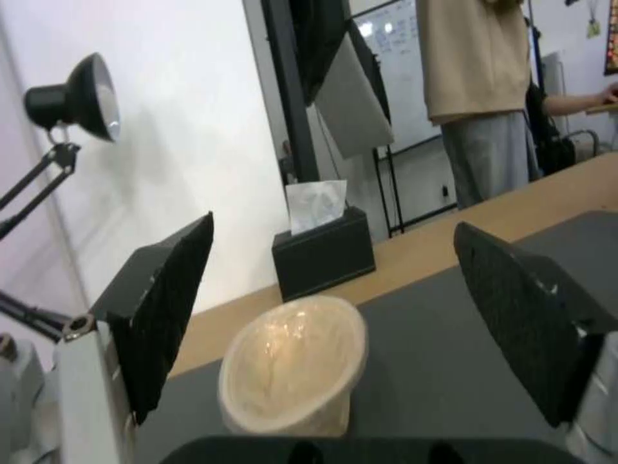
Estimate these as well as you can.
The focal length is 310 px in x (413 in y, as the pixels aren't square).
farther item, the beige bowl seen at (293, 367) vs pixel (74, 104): Pixel (74, 104).
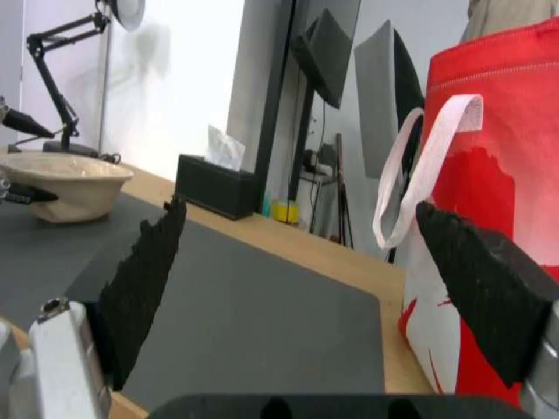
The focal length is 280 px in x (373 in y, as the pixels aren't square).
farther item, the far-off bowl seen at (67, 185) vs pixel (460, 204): The far-off bowl seen at (67, 185).
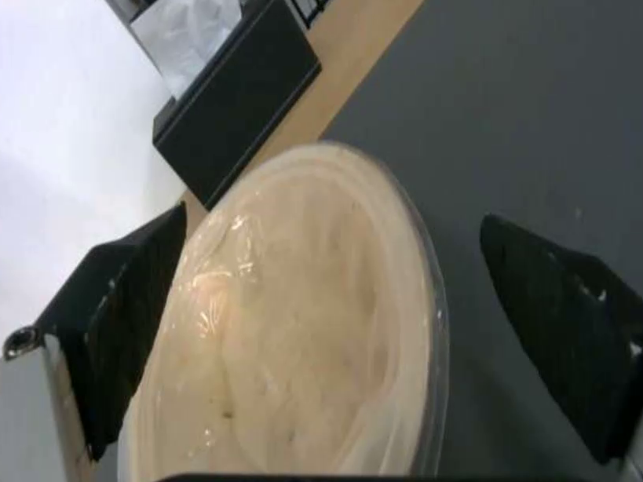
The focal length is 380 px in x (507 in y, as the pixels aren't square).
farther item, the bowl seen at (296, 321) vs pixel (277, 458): The bowl seen at (296, 321).
